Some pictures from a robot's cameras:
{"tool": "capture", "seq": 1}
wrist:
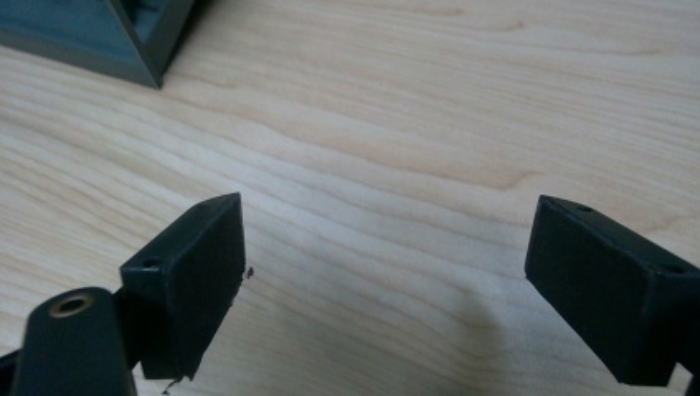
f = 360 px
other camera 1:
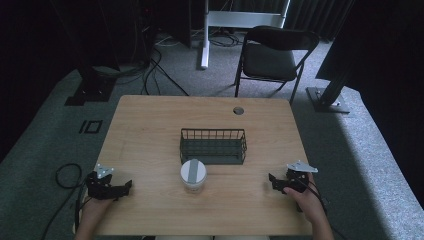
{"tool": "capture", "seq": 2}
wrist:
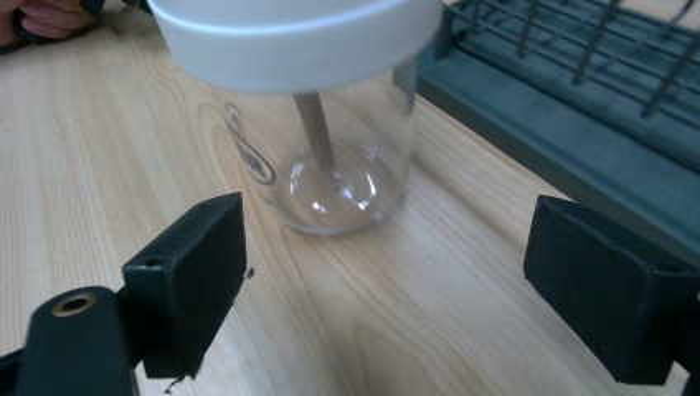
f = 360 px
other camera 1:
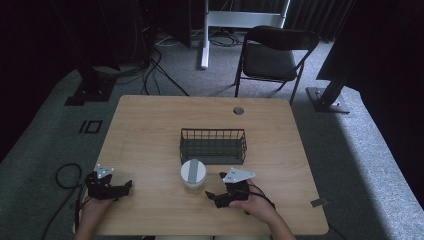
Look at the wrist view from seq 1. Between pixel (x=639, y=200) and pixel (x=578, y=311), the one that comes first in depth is pixel (x=578, y=311).
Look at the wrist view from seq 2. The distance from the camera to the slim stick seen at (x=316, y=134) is 0.108 meters.
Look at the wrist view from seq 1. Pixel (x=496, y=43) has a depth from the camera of 0.181 meters.
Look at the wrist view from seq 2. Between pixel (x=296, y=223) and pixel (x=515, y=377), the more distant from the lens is pixel (x=296, y=223).
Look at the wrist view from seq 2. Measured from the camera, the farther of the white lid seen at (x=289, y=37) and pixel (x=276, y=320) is pixel (x=276, y=320).
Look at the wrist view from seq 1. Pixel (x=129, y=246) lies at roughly 0.126 meters from the camera.
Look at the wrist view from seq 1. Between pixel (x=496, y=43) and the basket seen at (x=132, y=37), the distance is 0.168 meters.
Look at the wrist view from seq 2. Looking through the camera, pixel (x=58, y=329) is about 0.054 meters away.
